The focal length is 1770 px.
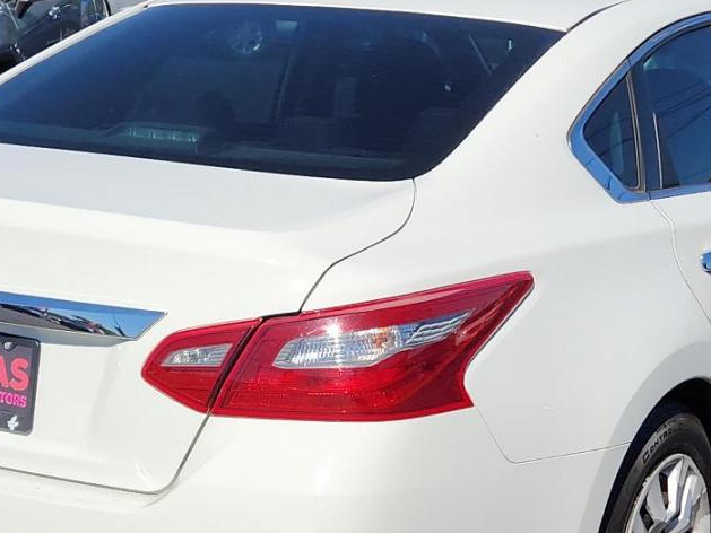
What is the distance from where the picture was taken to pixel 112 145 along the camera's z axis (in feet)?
12.6

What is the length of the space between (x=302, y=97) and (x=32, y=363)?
1.05 metres

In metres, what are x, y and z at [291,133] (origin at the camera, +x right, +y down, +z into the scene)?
(-0.14, -0.29, 3.85)

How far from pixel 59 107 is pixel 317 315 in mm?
1282

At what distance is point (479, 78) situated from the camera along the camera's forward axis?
3903 millimetres

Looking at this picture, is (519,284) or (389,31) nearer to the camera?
(519,284)

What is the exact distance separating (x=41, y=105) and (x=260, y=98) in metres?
0.53

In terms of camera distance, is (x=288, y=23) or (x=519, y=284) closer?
(x=519, y=284)

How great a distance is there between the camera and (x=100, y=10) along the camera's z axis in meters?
14.0

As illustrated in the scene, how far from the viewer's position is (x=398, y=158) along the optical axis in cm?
364

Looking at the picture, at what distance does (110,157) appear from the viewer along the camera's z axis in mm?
3734

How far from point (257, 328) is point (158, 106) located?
110 centimetres

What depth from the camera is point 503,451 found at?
10.7 feet

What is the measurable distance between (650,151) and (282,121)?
2.78 ft

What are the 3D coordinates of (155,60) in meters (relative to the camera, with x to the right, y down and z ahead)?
(-0.49, -0.50, 4.33)

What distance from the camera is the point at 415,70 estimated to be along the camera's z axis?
402cm

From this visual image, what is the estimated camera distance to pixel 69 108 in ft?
13.6

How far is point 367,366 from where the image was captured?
10.2 feet

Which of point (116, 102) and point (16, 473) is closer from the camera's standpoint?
point (16, 473)

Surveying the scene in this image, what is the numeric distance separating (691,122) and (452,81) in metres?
0.68

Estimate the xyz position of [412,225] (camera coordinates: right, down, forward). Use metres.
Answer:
(0.11, -0.08, 3.34)
